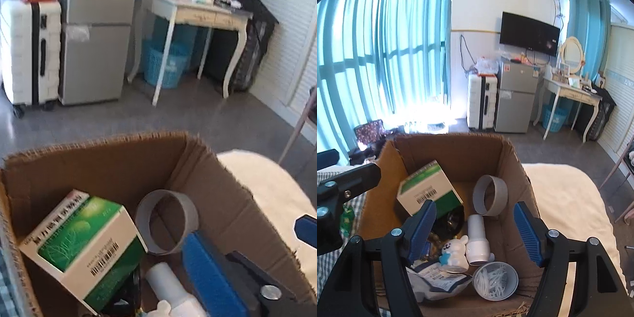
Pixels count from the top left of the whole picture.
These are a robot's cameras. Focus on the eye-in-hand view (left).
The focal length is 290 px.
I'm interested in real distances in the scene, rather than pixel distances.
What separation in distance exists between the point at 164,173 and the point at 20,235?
0.642 ft

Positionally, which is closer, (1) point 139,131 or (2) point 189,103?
(1) point 139,131

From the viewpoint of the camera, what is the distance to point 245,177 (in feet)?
1.829

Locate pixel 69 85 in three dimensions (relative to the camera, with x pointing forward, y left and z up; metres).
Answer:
(1.579, 0.494, 0.420)

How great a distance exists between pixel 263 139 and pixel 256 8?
3.357 ft

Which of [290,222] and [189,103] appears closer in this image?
[290,222]

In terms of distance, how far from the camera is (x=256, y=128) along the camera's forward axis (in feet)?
6.837

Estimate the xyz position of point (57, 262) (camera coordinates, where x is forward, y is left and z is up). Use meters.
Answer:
(0.232, 0.084, -0.091)

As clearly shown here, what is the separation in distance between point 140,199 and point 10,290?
20.5cm

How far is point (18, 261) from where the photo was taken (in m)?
0.176

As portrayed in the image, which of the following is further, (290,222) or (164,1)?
(164,1)

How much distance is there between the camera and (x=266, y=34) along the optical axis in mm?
2127

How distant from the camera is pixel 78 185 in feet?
1.015

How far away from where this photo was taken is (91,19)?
4.578 ft

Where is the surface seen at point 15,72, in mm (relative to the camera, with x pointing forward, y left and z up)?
(1341, 722, 456)

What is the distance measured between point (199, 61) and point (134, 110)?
968 mm

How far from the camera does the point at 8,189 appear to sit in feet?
0.830

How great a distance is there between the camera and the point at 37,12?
1.202 meters

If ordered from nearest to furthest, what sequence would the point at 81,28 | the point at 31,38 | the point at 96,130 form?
the point at 31,38 < the point at 81,28 < the point at 96,130

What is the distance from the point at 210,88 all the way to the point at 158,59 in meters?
0.599

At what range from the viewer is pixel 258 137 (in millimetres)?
1986

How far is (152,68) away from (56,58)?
810mm

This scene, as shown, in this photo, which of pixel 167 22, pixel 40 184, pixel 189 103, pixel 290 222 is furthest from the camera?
pixel 189 103
